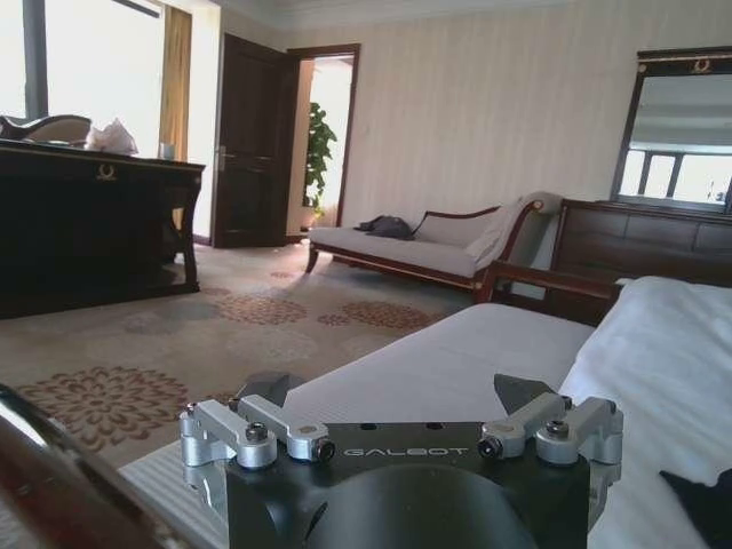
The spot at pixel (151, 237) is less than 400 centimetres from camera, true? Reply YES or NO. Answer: YES
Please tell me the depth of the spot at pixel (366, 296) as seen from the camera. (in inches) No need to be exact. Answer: 132 inches
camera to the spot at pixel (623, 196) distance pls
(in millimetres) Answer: 3159 millimetres
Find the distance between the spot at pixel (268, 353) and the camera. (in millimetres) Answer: 2076 millimetres
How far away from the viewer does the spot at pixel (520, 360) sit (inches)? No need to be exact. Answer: 43 inches
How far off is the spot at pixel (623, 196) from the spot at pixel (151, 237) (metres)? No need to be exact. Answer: 3.25 metres
